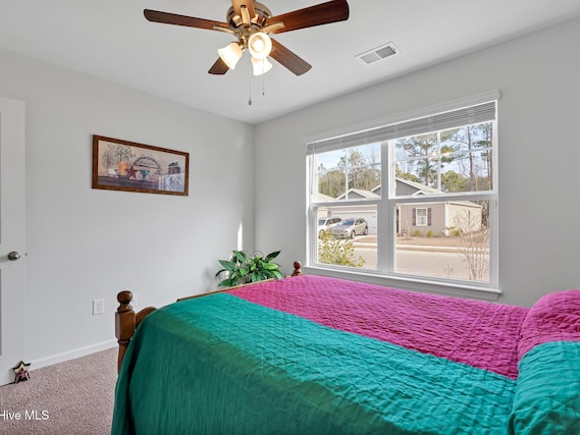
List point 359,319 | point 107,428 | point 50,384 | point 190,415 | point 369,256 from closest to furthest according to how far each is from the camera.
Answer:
point 190,415 → point 359,319 → point 107,428 → point 50,384 → point 369,256

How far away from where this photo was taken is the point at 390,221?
2880mm

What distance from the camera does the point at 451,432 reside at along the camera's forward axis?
639mm

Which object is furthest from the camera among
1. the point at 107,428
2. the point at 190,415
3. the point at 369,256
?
the point at 369,256

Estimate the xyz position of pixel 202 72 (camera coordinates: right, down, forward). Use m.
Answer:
(-0.75, -1.23, 2.61)

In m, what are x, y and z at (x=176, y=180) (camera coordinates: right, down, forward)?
(-1.20, -0.39, 3.24)

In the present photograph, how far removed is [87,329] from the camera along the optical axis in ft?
8.69

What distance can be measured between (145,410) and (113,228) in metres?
2.00

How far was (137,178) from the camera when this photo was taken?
9.71ft

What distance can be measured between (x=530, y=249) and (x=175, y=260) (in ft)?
10.1

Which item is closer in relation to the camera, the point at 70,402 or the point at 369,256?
the point at 70,402

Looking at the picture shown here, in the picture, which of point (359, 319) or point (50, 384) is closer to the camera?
point (359, 319)

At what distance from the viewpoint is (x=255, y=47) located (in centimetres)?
152

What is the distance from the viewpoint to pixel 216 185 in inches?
143

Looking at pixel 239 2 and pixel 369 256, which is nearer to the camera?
pixel 239 2

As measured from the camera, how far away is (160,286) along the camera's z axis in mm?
3129

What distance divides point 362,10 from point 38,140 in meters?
2.57

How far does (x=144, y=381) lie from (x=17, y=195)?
6.16 feet

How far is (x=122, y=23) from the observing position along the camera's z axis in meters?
1.96

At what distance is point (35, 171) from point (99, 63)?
3.29 ft

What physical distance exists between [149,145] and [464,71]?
2844 millimetres

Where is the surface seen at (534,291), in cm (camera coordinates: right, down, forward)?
(165, 50, 212)

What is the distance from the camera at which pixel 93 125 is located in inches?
106
